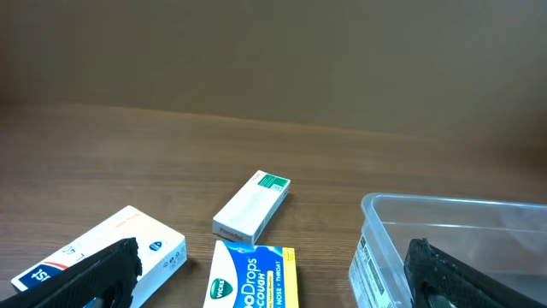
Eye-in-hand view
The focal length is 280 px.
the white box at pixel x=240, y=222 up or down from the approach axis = down
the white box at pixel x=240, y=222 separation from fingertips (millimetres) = 217
